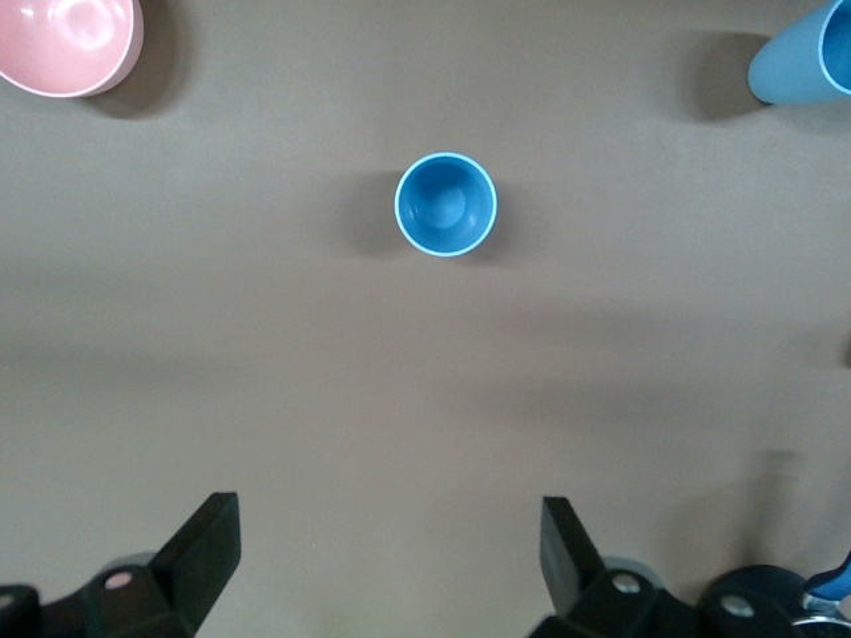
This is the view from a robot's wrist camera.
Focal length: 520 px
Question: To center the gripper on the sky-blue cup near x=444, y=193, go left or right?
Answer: right

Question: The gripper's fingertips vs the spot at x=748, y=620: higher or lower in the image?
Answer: higher

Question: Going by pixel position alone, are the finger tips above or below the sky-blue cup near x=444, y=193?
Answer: below

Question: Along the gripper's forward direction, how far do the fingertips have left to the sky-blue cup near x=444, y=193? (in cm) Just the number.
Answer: 34.8

